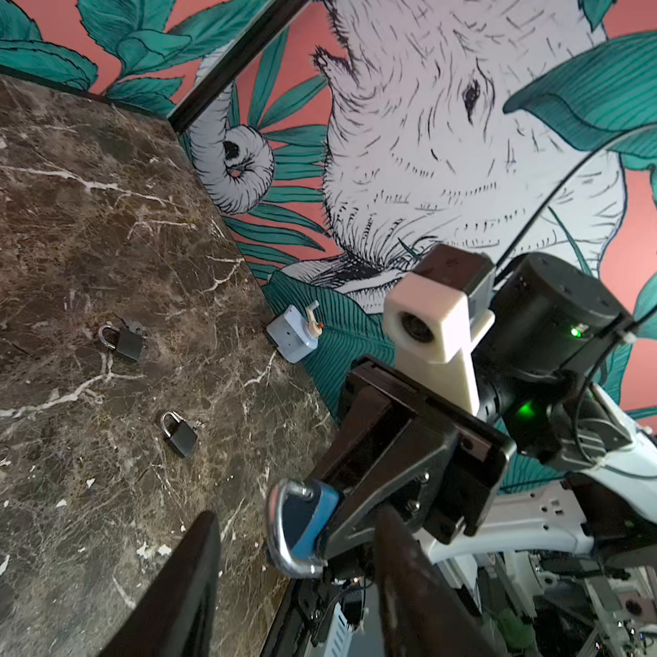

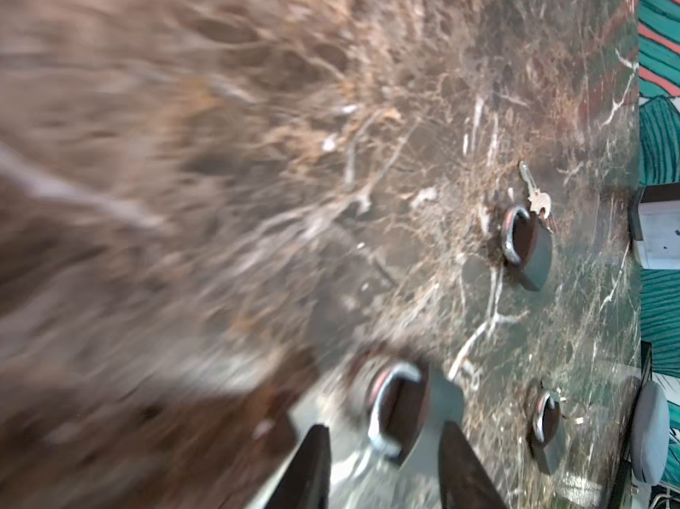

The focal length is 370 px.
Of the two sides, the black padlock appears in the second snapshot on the right.
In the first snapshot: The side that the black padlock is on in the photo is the left.
